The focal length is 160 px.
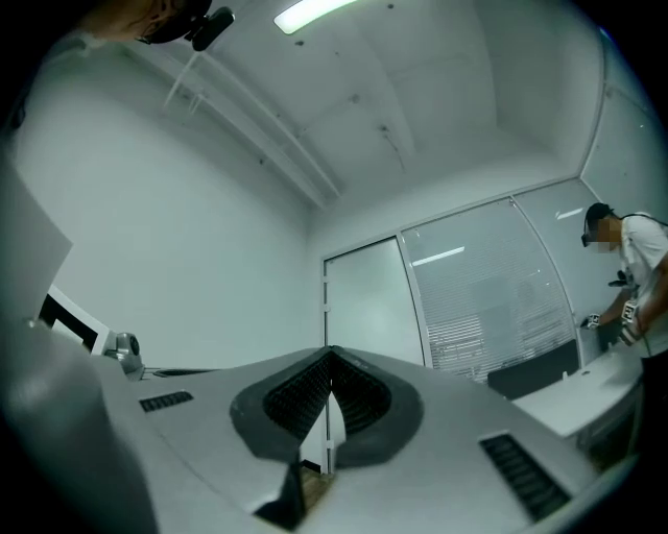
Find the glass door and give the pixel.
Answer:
(371,301)

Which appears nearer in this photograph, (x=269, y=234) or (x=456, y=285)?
(x=456, y=285)

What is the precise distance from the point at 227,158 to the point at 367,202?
1737mm

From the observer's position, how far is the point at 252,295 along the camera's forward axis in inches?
49.13

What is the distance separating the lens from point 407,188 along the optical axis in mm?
1645

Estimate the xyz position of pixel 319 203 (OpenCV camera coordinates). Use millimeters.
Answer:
(-211, -961, 2243)

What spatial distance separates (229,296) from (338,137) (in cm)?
221.4

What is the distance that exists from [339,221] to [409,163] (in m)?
1.271

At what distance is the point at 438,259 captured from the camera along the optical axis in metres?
1.206

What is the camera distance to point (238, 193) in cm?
136.9

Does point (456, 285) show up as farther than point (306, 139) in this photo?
No

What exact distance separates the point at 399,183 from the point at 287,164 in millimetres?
1412

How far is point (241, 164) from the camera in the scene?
1.468 metres

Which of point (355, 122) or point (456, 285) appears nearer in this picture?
point (456, 285)

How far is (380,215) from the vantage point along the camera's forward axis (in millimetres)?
1707

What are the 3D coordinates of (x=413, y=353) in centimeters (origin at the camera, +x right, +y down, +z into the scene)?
(62.2, 66.5, 105.8)

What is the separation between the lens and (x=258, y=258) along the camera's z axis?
1.414 metres

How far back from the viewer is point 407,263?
1.346 meters
